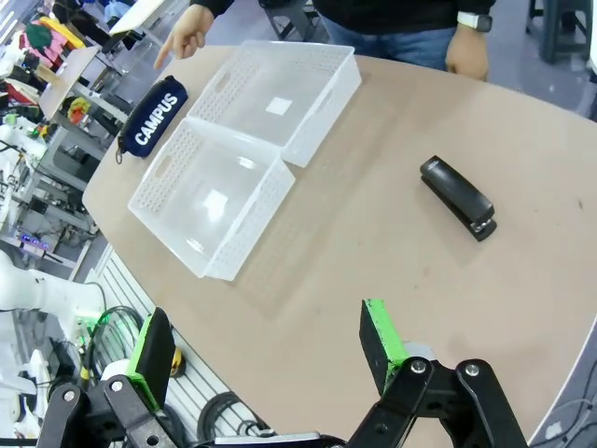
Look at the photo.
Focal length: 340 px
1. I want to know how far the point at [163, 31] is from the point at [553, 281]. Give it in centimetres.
~435.3 cm
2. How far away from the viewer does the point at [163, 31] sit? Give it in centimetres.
~335.3 cm
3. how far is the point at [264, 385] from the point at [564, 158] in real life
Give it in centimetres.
~51.8 cm
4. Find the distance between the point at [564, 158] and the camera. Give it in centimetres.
~34.7 cm
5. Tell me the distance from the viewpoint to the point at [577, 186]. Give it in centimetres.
~32.9 cm
